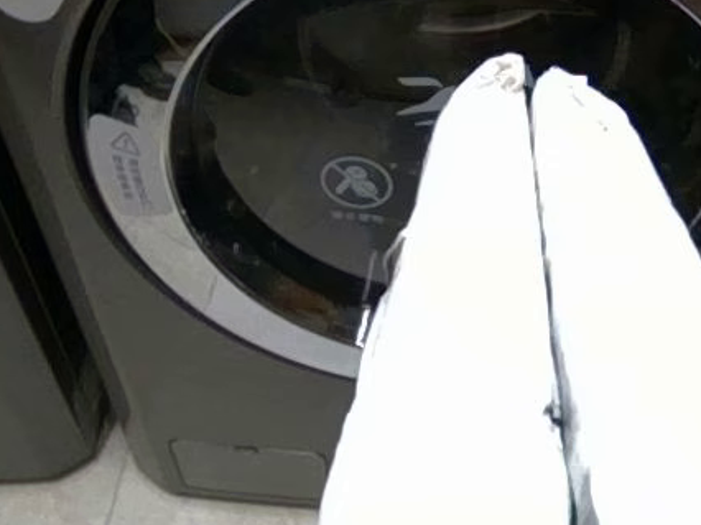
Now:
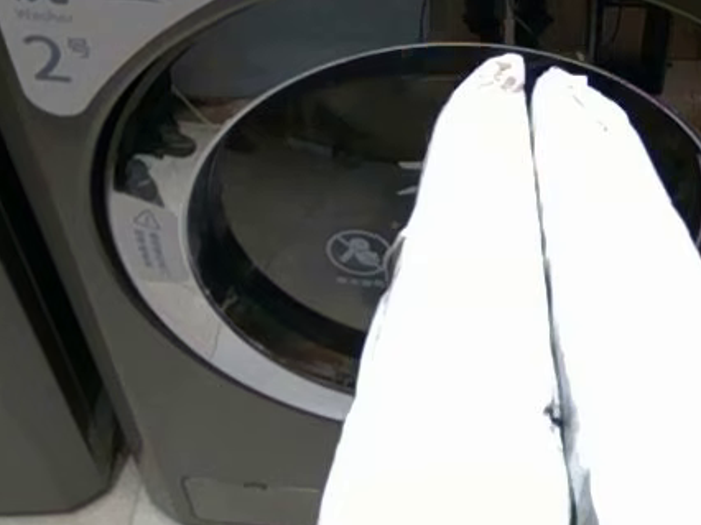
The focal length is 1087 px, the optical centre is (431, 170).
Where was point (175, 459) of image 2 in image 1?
[162, 422]
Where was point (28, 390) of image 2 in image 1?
[5, 345]
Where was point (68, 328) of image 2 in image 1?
[48, 280]
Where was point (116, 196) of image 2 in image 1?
[92, 118]
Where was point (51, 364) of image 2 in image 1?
[30, 318]
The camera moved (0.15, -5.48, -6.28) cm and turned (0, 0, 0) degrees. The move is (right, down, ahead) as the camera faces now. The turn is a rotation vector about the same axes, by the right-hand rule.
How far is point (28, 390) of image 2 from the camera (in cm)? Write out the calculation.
Same point in image 1: (5, 345)
Lens distortion: small
Corrected for the turn = (5, 345) rotated by (0, 0, 0) degrees = (5, 345)
Shift in y = 345 - 390 = -45 px
Pixels from centre = 345 - 170 = 175 px
Depth = (focal length * move down - pixels from centre * move ahead) / shift = (1087 * (-5.48) - 175 * (-6.28)) / (-45) = (-5956.76 - (-1099)) / (-45) = -4857.76 / (-45) = 108.0 cm
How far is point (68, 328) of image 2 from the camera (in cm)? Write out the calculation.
Same point in image 1: (48, 280)
Lens distortion: small
Corrected for the turn = (48, 280) rotated by (0, 0, 0) degrees = (48, 280)
Shift in y = 280 - 328 = -48 px
Pixels from centre = 280 - 170 = 110 px
Depth = (focal length * move down - pixels from centre * move ahead) / shift = (1087 * (-5.48) - 110 * (-6.28)) / (-48) = (-5956.76 - (-690.8)) / (-48) = -5265.96 / (-48) = 109.7 cm
